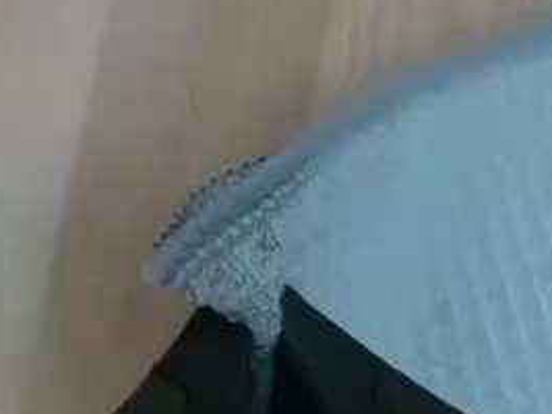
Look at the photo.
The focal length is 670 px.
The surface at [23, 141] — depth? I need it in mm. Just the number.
130

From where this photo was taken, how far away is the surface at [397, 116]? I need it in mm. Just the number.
150

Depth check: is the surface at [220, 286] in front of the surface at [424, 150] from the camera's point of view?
Yes

